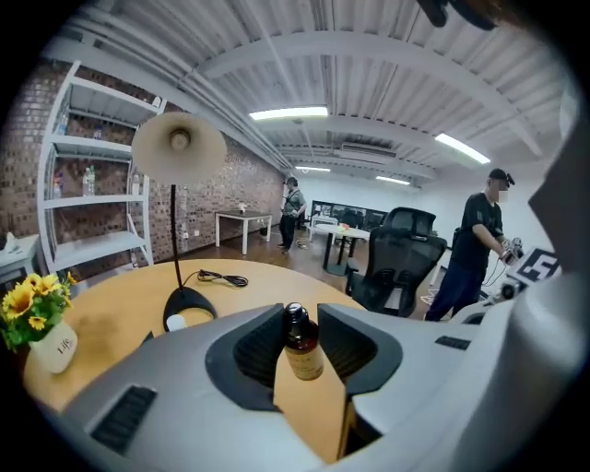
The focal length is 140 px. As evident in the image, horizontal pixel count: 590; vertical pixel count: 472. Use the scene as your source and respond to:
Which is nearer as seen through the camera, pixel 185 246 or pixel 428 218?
pixel 428 218

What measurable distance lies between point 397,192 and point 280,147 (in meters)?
4.53

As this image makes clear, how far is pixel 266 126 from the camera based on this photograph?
8.883 feet

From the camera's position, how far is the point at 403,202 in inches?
179.06

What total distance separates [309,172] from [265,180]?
5.456ft

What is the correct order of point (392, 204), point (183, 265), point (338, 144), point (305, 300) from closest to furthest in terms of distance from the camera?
point (305, 300) < point (183, 265) < point (338, 144) < point (392, 204)

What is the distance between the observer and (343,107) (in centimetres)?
200.5

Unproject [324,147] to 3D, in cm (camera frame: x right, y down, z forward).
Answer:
(77.1, -256.1, 378.5)

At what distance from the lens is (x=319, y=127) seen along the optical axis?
241.5 cm

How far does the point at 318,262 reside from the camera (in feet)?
9.16

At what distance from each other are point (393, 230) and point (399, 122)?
2.86m

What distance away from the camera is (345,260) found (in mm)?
3010

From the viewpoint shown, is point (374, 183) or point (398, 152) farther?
point (374, 183)

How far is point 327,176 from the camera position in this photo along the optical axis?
4922mm

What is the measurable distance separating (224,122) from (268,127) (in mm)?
996

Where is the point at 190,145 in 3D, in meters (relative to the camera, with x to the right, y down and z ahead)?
(-0.198, -0.160, 0.193)

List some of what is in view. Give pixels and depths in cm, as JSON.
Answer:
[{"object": "small brown bottle", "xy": [299, 341], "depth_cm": 9.5}]

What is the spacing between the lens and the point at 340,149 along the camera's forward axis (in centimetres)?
338.1
